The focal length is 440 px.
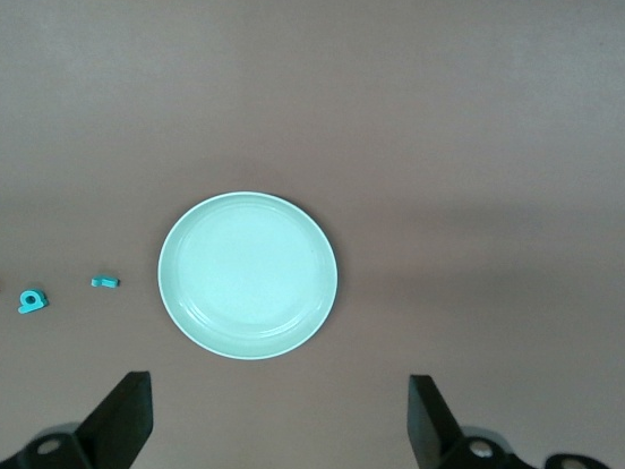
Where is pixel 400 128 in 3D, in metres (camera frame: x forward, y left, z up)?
(0.470, -0.095, 0.114)

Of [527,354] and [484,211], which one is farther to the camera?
[527,354]

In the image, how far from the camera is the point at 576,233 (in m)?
0.50

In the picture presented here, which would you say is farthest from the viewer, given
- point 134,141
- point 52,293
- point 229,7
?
point 52,293

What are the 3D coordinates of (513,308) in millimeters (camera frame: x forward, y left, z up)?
(524, -241, -89)

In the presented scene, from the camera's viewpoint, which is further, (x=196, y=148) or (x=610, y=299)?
(x=610, y=299)

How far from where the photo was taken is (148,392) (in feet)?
0.49

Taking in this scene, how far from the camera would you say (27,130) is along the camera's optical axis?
1.531 ft

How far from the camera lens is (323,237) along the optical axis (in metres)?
0.47

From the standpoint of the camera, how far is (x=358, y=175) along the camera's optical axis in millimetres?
483

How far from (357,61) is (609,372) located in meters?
0.49

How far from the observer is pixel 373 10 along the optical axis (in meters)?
0.44

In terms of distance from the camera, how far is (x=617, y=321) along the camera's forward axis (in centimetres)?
52.9

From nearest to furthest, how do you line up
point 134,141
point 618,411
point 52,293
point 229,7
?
point 229,7, point 134,141, point 52,293, point 618,411

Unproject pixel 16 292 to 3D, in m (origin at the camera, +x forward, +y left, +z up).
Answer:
(0.516, 0.350, -0.069)

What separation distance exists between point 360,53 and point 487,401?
447 mm

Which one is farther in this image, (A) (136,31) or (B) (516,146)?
(B) (516,146)

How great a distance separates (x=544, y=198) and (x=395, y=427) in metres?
0.34

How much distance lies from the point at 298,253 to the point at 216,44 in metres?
0.24

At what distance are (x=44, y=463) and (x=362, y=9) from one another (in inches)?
17.89

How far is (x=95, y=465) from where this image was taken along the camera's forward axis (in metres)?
0.11

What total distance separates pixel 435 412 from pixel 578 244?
1.550 ft

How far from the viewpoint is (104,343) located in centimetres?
53.4
